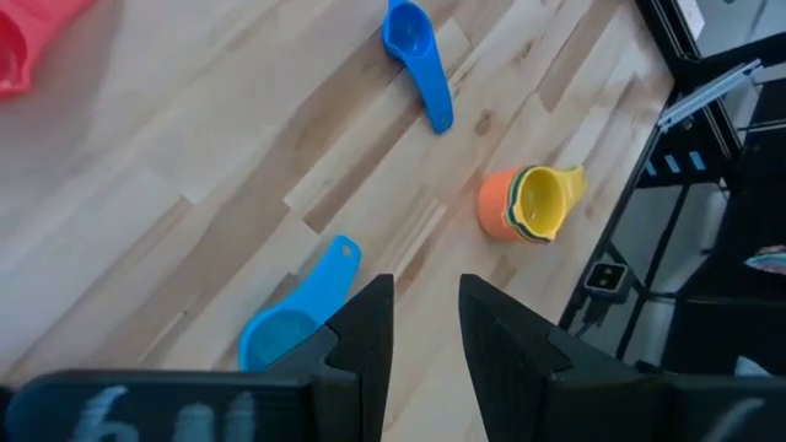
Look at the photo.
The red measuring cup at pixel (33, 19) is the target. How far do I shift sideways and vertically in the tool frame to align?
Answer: 225 mm left / 90 mm up
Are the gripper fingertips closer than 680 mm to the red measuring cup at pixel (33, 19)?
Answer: yes
